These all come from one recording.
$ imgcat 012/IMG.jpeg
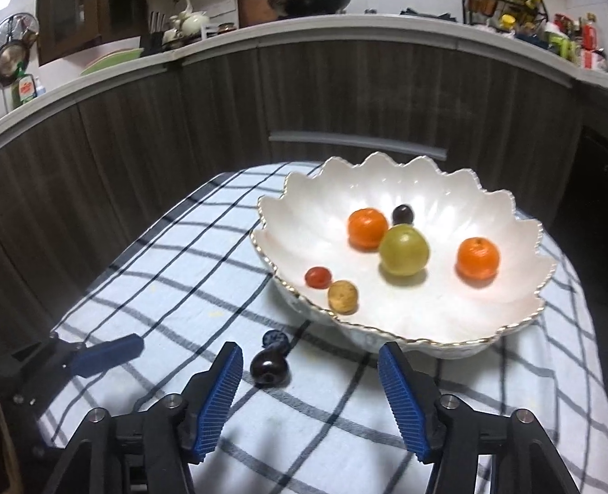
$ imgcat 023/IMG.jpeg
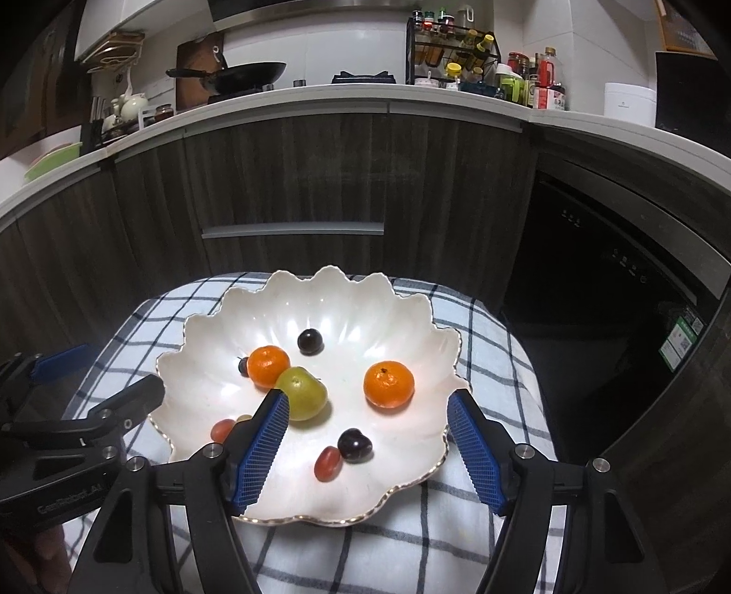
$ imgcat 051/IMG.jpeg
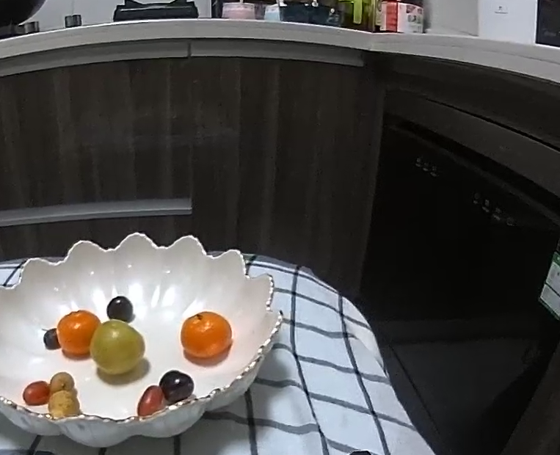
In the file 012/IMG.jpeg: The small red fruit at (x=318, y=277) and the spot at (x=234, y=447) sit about 15.4 centimeters from each other.
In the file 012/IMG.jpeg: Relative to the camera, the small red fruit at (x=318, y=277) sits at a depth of 24.0 centimeters.
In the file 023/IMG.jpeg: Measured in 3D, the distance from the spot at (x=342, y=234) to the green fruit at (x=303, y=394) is 63.5 centimeters.
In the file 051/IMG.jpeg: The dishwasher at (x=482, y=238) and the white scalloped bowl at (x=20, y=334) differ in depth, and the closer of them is the white scalloped bowl.
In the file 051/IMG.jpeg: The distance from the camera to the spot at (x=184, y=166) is 93.3 centimeters.
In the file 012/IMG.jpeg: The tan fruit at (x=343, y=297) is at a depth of 21.5 centimeters.
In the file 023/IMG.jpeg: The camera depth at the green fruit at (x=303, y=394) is 22.2 centimeters.
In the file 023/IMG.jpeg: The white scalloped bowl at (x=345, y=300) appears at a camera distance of 33.7 centimeters.
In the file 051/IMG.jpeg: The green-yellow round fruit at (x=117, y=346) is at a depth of 34.3 centimeters.
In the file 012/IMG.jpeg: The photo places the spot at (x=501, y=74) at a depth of 49.0 centimeters.
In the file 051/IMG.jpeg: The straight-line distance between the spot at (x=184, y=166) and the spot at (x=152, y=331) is 56.0 centimeters.
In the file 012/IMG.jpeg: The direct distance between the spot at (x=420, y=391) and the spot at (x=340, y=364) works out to 12.6 centimeters.
